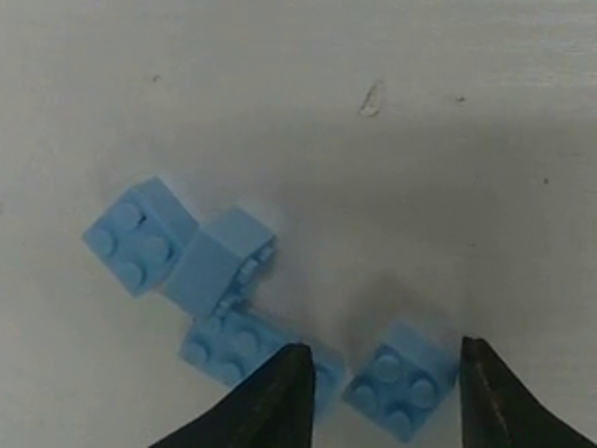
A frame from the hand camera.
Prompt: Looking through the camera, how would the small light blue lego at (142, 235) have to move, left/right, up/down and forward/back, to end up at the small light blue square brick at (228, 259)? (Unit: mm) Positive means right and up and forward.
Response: (+18, -5, -6)

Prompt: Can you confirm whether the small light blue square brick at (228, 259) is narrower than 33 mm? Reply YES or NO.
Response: YES

